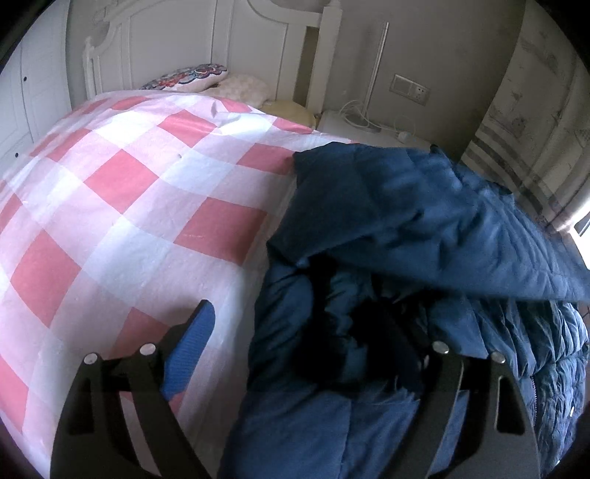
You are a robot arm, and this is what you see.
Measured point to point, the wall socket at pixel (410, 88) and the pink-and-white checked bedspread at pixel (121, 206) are 102.0 cm apart.
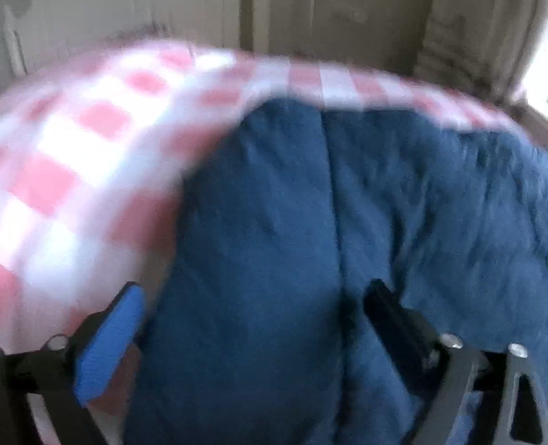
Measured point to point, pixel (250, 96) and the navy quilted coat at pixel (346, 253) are 28.9 cm apart.
